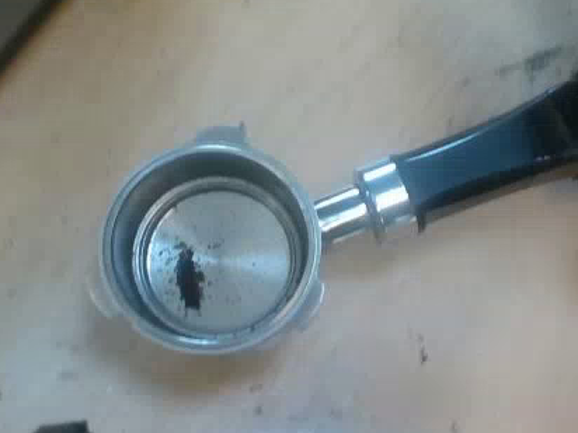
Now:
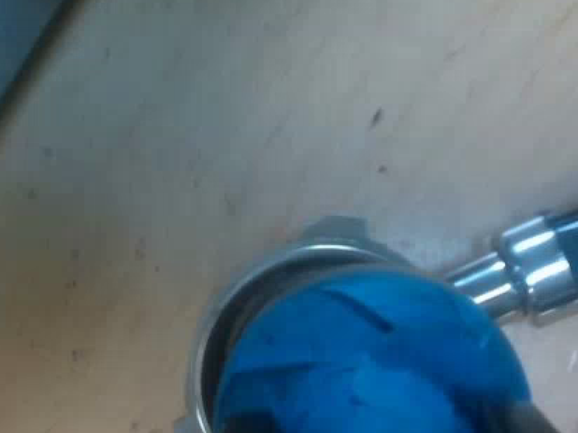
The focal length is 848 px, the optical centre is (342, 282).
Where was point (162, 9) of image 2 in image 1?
[81, 64]
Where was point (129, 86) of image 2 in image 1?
[57, 111]
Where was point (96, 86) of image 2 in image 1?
[32, 112]
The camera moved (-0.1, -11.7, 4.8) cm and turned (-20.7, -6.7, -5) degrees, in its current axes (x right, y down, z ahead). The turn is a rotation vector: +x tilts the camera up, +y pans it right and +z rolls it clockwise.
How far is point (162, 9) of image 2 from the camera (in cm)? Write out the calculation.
Same point in image 1: (81, 64)
Lens distortion: small
Corrected for the turn = (81, 64) rotated by (20.7, 6.7, 5) degrees = (187, -324)
Disparity in y = -324 - 9 = -333 px
Pixels from centre = -324 - 282 = -606 px
Depth = (focal length × move down - pixels from centre × move ahead) / disparity = (848 × (-11.7) - (-606) × 4.8) / (-333) = (-9921.6 - (-2908.8)) / (-333) = -7012.8 / (-333) = 21.1 cm
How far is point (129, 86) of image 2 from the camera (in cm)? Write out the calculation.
Same point in image 1: (57, 111)
Lens distortion: small
Corrected for the turn = (57, 111) rotated by (20.7, 6.7, 5) degrees = (161, -262)
Disparity in y = -262 - 86 = -348 px
Pixels from centre = -262 - 282 = -544 px
Depth = (focal length × move down - pixels from centre × move ahead) / disparity = (848 × (-11.7) - (-544) × 4.8) / (-348) = (-9921.6 - (-2611.2)) / (-348) = -7310.4 / (-348) = 21.0 cm
